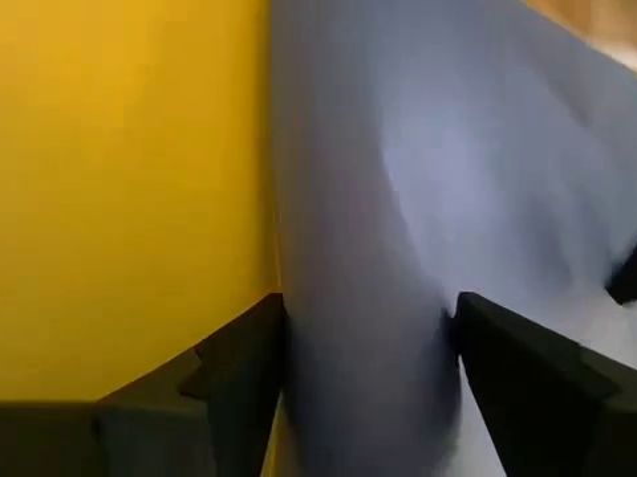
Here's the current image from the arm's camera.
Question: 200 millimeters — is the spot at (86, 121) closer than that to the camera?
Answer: Yes.

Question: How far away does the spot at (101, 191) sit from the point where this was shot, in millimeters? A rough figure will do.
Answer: 106 millimeters.

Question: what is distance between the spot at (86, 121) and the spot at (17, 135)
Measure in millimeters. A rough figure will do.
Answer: That's roughly 15 millimeters.

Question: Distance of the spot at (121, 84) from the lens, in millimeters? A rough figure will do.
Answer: 115 millimeters or so.

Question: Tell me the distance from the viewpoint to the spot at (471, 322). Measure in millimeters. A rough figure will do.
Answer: Looks like 95 millimeters.

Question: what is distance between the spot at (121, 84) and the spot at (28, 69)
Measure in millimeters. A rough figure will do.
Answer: That's roughly 20 millimeters.

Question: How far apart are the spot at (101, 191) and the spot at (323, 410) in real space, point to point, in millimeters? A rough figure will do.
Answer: They're about 74 millimeters apart.

